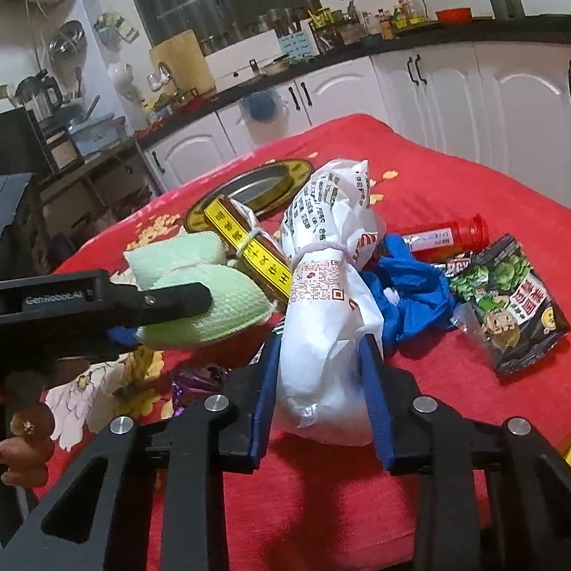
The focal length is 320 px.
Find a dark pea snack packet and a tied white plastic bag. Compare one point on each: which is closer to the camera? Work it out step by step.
Dark pea snack packet: at (517, 316), depth ≈ 14.2 cm
Tied white plastic bag: at (329, 231), depth ≈ 16.9 cm
Compare the depths: 14.2 < 16.9
Answer: dark pea snack packet
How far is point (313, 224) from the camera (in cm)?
17.5
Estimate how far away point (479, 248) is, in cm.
19.8
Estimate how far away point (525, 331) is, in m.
0.134
